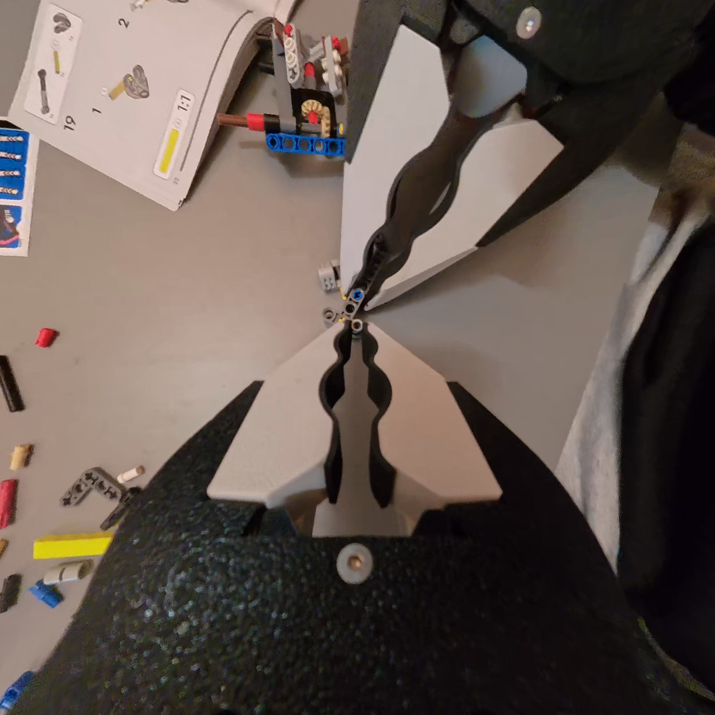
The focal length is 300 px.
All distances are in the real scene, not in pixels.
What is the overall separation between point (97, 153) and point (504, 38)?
0.207 meters

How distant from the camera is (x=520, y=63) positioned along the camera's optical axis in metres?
0.100

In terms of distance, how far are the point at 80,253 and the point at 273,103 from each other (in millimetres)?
142

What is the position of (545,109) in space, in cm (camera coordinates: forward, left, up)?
(10.0, -6.3, 8.3)

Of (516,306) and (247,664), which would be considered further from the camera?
(516,306)

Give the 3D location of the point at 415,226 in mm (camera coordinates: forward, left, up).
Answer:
(185, -36, 81)

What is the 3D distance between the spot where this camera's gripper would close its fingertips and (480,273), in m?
0.093

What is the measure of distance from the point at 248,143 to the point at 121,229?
89 mm

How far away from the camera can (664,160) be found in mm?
202

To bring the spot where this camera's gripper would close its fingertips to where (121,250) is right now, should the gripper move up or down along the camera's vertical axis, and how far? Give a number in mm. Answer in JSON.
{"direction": "up", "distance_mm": 47}

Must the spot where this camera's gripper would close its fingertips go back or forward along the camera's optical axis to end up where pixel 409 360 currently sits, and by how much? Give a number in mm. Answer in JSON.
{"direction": "back", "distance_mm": 45}

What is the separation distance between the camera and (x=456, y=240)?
12.5cm

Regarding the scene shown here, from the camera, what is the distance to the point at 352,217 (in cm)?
12.9

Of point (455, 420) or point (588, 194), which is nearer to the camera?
point (455, 420)

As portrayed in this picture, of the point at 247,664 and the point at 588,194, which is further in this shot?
the point at 588,194

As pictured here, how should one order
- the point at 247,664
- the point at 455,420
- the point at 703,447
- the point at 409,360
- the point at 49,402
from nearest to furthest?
the point at 247,664, the point at 455,420, the point at 409,360, the point at 49,402, the point at 703,447

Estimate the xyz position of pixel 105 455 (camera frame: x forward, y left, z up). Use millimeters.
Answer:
(163, 137, -54)

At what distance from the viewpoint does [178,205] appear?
0.173 meters

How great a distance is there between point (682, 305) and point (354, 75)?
27.0 cm

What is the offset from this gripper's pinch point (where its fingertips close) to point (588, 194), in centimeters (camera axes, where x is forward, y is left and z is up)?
(4.4, -15.1, 9.2)

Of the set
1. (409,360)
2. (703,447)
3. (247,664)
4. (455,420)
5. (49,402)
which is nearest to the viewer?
(247,664)

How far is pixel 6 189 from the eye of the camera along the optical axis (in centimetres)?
16.6

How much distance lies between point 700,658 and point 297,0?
482 millimetres

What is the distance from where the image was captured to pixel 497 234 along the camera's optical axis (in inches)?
4.73

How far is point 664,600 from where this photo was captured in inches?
7.97

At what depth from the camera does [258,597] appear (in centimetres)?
4.6

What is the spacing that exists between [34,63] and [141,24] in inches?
2.49
